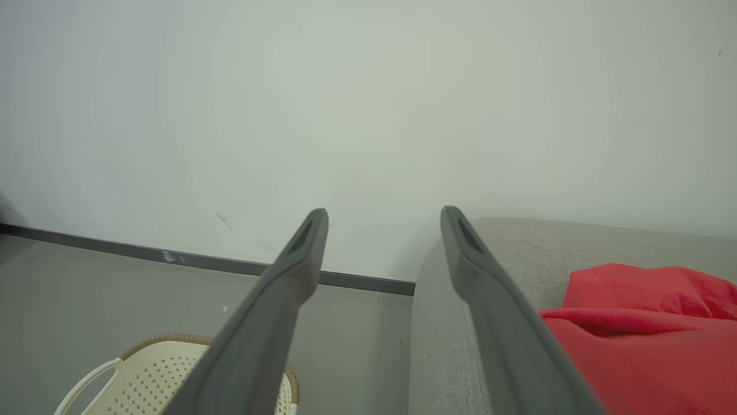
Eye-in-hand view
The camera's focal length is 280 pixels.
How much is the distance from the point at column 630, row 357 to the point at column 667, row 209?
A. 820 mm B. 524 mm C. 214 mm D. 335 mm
B. 524 mm
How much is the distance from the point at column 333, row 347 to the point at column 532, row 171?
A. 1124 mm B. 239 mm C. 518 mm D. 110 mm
C. 518 mm
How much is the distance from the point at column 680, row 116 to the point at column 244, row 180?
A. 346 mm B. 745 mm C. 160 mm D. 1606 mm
B. 745 mm
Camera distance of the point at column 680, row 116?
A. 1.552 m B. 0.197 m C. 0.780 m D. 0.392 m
D. 0.392 m
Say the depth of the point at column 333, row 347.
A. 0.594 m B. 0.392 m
A. 0.594 m
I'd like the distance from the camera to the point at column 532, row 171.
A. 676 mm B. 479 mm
B. 479 mm
